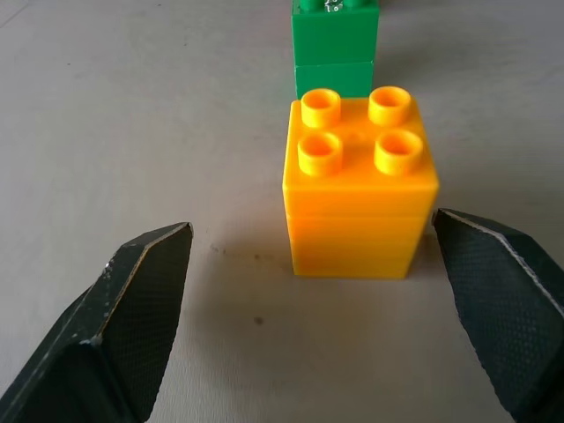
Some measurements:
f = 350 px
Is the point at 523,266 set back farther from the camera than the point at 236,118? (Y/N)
N
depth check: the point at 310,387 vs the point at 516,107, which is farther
the point at 516,107
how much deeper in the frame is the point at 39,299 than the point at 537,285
around 1.8 in
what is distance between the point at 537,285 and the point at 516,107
around 4.1 in
